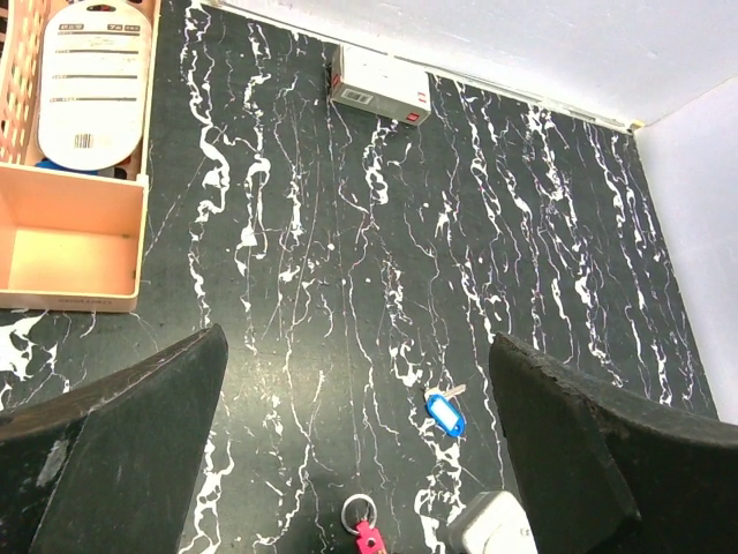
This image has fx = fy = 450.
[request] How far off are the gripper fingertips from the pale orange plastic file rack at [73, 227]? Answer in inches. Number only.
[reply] 11.2
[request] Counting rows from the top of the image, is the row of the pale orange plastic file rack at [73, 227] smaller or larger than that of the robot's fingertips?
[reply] smaller
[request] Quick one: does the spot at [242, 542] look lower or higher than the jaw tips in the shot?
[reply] lower
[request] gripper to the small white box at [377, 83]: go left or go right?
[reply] right
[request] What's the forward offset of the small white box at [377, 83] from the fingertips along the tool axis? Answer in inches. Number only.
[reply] 15.6
